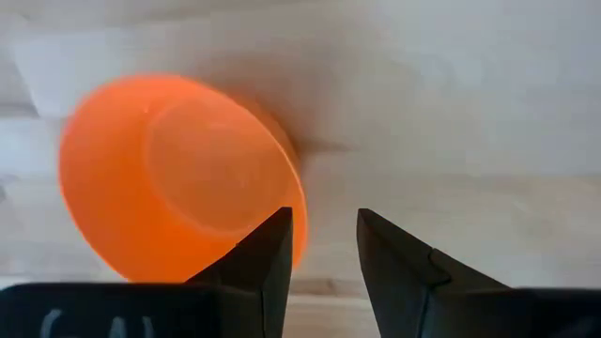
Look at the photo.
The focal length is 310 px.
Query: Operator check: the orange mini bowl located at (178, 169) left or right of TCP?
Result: Hmm, left.
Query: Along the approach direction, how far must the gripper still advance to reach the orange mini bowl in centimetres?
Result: The orange mini bowl: 7.4 centimeters.
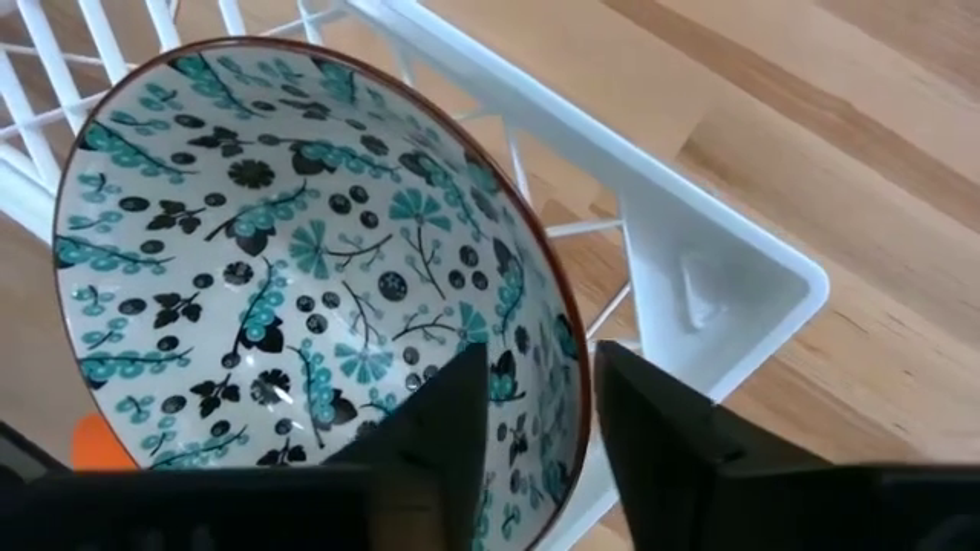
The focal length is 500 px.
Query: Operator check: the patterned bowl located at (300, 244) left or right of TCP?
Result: Hmm, left.
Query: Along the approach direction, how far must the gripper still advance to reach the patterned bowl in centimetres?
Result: The patterned bowl: 3.5 centimeters.
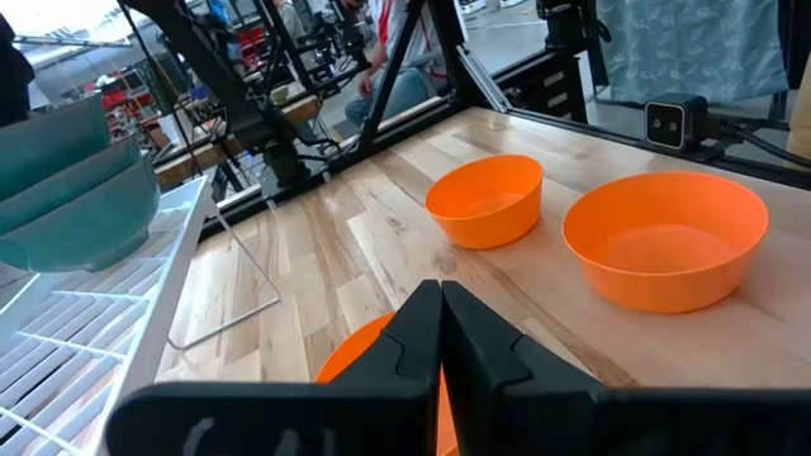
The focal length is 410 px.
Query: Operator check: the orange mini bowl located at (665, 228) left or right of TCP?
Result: Hmm, right.
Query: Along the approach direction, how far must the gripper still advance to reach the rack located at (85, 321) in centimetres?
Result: The rack: 11.0 centimeters.
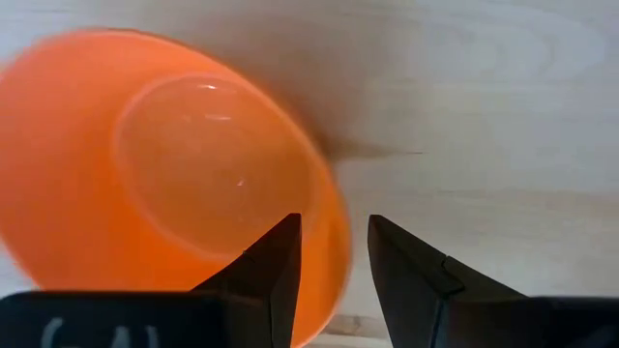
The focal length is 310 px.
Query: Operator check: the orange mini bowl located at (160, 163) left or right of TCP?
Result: Hmm, left.
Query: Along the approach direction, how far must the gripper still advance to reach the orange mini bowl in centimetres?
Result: The orange mini bowl: 3.5 centimeters.
